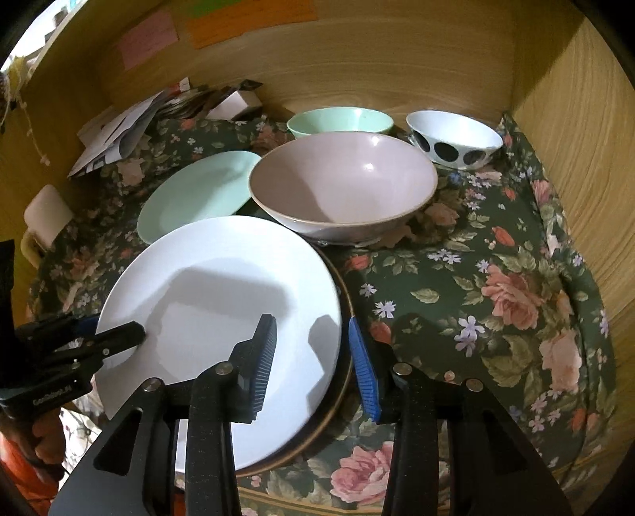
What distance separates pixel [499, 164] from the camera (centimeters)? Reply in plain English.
The z-distance from the camera to pixel [499, 164] is 26.9 cm.
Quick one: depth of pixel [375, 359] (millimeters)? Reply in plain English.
Looking through the camera, pixel [375, 359] is about 78 mm away.
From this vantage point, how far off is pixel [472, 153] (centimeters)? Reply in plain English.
In this image, the depth of pixel [472, 153] is roughly 22.5 cm.
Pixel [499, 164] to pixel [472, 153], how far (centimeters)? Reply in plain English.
Taking depth into account, pixel [499, 164] and pixel [472, 153] are 10.4 cm apart.
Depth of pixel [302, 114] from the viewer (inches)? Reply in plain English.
Pixel [302, 114] appears at a camera distance of 12.8 in.
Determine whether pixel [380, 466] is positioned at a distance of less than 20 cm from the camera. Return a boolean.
True
